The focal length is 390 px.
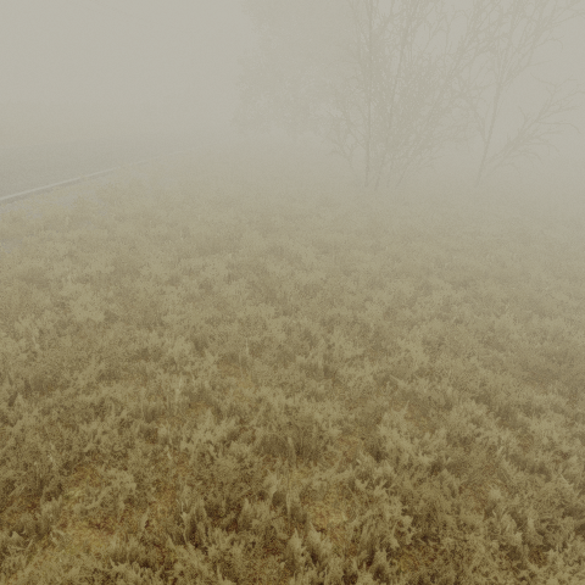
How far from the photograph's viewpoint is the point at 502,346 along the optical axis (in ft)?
24.7

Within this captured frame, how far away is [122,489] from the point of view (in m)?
3.75

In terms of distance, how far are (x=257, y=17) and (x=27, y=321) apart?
30236 mm

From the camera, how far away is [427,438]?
195 inches

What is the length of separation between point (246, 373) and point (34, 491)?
9.75 feet

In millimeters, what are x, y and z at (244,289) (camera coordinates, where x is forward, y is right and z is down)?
(8102, -1027, -95)

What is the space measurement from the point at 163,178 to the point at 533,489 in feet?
55.2

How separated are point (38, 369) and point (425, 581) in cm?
487

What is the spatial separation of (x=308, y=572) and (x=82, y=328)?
475cm

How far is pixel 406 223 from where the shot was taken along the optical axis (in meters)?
13.8

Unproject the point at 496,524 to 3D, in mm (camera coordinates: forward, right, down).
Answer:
(4203, 1958, 2225)

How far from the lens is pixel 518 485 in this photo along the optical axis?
482 centimetres

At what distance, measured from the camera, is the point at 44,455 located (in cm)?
373

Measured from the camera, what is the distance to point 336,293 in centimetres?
798

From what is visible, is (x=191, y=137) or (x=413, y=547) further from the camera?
(x=191, y=137)

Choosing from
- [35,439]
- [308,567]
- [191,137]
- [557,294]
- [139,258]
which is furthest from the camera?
[191,137]

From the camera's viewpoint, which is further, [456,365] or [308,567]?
[456,365]

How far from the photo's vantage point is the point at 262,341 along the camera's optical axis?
6.71m

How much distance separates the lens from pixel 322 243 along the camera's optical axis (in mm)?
10684

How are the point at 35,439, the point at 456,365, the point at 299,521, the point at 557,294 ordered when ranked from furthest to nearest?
the point at 557,294 → the point at 456,365 → the point at 299,521 → the point at 35,439

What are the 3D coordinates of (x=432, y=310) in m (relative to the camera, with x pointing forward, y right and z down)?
(7.91, 2.68, 0.30)

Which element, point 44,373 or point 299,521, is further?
point 44,373
